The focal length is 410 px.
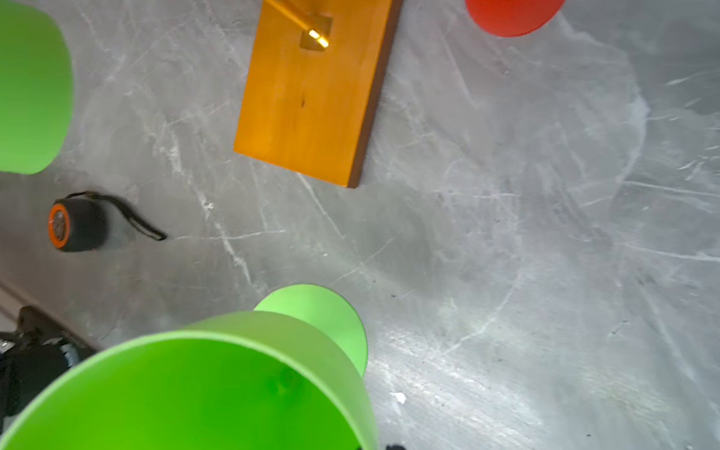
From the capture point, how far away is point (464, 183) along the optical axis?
30.6 centimetres

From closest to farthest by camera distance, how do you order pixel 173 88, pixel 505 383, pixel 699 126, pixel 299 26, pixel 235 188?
pixel 699 126 < pixel 505 383 < pixel 299 26 < pixel 235 188 < pixel 173 88

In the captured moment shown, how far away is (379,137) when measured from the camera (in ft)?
1.10

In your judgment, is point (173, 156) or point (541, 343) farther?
point (173, 156)

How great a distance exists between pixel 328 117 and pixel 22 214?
18.38 inches

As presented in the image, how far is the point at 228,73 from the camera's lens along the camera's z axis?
1.315 feet

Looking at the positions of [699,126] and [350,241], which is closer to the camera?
[699,126]

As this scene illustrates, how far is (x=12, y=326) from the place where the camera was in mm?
558

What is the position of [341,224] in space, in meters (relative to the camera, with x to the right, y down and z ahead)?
(-0.015, 0.000, 0.352)

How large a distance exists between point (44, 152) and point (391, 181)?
0.22 meters

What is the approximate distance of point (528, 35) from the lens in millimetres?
286

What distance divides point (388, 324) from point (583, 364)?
5.76 inches

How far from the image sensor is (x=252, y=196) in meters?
0.39

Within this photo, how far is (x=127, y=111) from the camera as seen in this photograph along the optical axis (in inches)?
18.13

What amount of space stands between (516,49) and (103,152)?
0.45 m

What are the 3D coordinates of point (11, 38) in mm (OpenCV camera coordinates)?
(-157, -79, 194)

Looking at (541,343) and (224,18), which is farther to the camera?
(224,18)

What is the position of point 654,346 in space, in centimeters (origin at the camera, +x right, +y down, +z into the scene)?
(19.4, 7.5, 25.5)

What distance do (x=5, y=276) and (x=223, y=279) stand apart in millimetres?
374

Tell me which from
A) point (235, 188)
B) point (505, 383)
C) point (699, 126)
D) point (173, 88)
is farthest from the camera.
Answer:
point (173, 88)

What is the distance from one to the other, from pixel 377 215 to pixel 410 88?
99 mm

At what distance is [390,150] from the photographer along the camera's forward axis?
33.1cm

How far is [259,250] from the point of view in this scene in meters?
0.39
